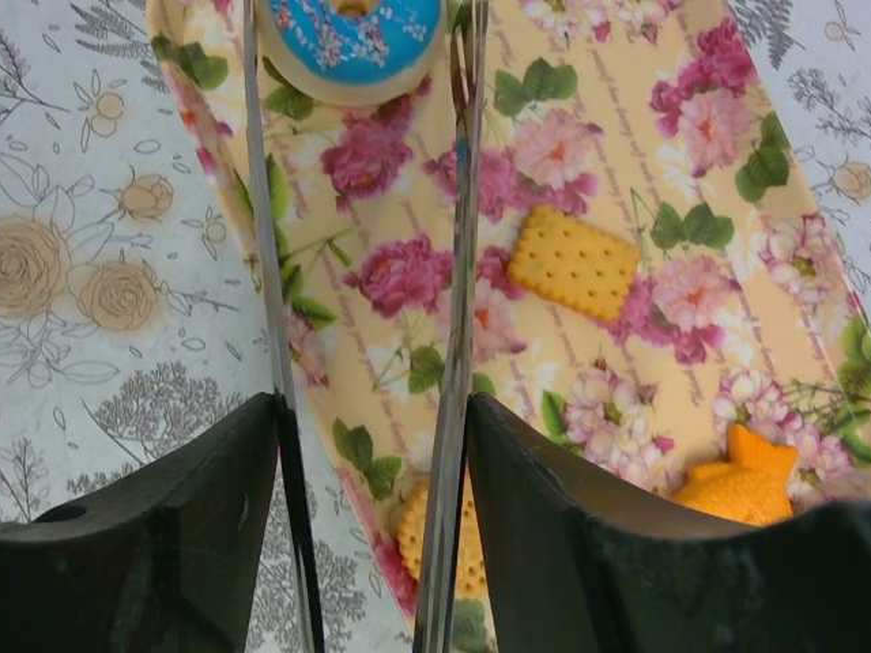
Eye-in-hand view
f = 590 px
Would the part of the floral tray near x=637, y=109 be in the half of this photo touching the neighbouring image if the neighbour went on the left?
No.
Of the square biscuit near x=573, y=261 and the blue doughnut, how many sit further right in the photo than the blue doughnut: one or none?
One.
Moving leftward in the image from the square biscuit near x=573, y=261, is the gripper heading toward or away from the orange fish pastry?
Away from.
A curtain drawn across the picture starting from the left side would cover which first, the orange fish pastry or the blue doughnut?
The blue doughnut.
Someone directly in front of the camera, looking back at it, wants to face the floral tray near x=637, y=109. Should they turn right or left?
Left.
